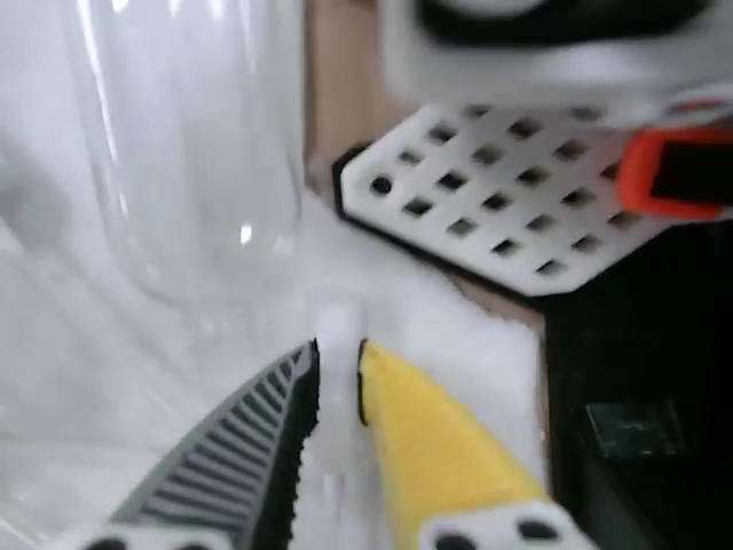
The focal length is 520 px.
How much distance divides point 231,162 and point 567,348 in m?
0.09

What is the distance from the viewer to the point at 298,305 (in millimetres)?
133

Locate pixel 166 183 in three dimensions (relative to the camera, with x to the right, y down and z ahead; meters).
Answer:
(-0.051, -0.024, 0.132)

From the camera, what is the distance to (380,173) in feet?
0.36

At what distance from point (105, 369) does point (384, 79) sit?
10.6 centimetres

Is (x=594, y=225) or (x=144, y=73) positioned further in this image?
(x=144, y=73)

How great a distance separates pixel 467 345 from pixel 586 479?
1.63 inches

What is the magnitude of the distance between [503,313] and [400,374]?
0.104ft

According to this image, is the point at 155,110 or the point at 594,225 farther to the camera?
the point at 155,110

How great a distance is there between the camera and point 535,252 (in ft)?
0.35

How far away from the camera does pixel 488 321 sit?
129mm

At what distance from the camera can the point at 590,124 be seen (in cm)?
10.1

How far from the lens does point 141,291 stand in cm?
13.7

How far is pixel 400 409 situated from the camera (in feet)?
0.36

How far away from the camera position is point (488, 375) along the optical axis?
132mm

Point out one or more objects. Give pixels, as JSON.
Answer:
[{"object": "clear bottle", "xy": [195, 148]}]

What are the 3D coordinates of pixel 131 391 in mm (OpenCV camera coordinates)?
(-65, 31, 142)
